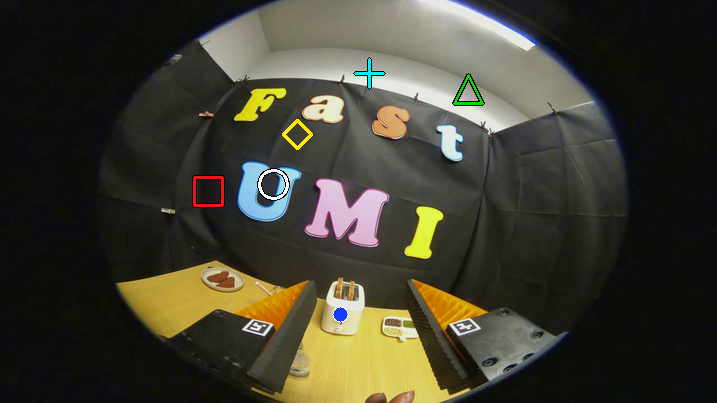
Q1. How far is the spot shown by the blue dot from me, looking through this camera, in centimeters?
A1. 46.3 cm

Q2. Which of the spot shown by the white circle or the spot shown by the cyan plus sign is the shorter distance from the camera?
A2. the spot shown by the white circle

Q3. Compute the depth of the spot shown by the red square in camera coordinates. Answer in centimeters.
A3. 75.2 cm

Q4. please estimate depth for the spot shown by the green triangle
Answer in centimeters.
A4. 109.3 cm

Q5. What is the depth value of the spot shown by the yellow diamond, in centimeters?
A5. 83.0 cm

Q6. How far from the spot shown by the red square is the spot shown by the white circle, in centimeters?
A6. 44.2 cm

